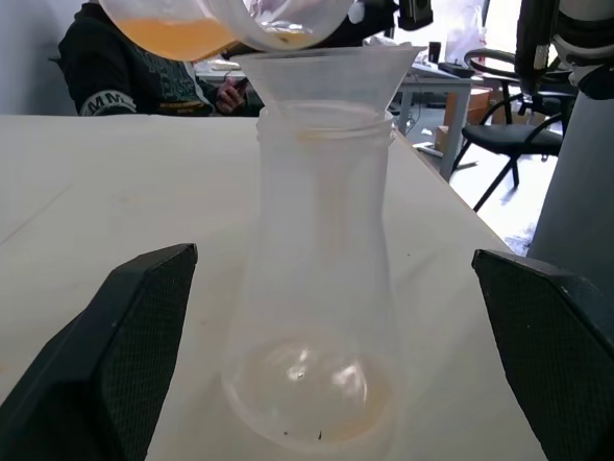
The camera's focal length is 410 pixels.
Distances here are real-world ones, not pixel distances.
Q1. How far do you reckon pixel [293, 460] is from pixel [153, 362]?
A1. About 11.4 cm, straight-line.

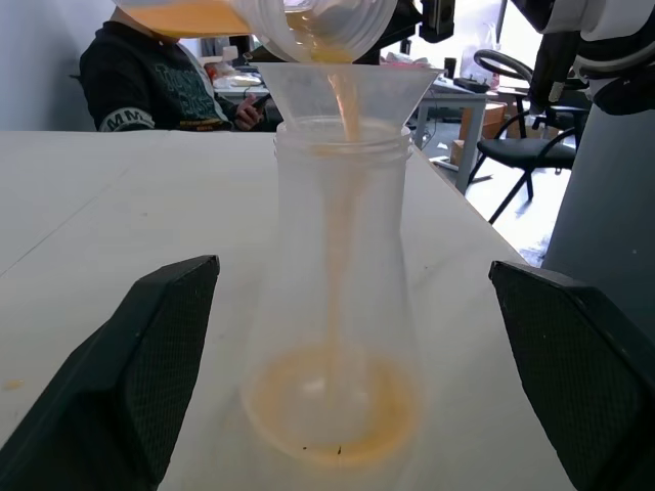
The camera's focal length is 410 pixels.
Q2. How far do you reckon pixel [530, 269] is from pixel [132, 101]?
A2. About 94.7 cm, straight-line.

